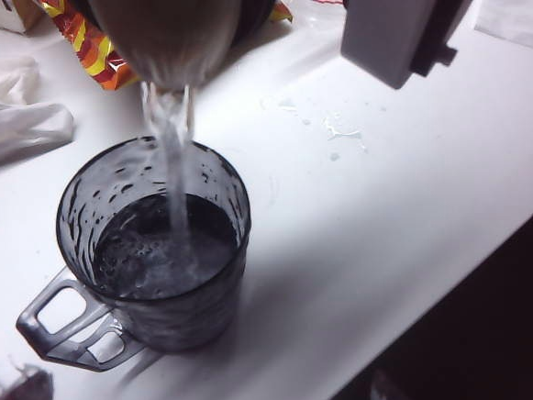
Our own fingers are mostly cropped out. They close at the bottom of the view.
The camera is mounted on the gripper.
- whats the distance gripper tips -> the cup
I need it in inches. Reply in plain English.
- Distance from the fingertips to the cup: 4.9 inches.
